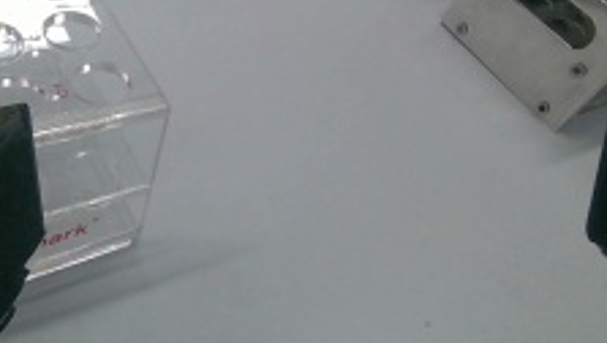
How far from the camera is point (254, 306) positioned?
0.217 m

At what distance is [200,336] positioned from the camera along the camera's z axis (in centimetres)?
20.3

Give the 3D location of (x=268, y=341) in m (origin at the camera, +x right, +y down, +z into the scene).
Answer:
(-0.013, 0.059, 0.210)

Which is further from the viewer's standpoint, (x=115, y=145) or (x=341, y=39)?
(x=341, y=39)

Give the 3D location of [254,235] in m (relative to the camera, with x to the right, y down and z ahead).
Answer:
(-0.020, 0.025, 0.236)

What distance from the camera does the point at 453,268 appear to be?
0.260 m

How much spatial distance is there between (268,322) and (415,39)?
21.8 cm

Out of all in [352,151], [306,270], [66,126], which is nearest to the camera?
[66,126]

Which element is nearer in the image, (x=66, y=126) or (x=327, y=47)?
(x=66, y=126)

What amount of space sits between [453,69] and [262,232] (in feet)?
0.595

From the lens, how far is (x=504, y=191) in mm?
303

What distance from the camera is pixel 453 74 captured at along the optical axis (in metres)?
0.354

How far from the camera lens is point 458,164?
0.998 feet

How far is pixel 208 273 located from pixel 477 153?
6.46 inches

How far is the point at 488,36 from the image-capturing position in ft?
1.188

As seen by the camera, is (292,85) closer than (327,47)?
Yes

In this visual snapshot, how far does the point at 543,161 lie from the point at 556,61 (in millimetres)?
57

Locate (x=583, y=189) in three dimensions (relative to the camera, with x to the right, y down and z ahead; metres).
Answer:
(0.146, 0.009, 0.325)

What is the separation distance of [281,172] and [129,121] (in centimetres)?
10.8

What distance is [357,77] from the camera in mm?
323

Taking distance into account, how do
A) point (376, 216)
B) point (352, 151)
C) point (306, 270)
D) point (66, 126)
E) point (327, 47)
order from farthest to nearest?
1. point (327, 47)
2. point (352, 151)
3. point (376, 216)
4. point (306, 270)
5. point (66, 126)

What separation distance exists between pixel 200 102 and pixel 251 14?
0.082m

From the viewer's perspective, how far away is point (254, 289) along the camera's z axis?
221mm
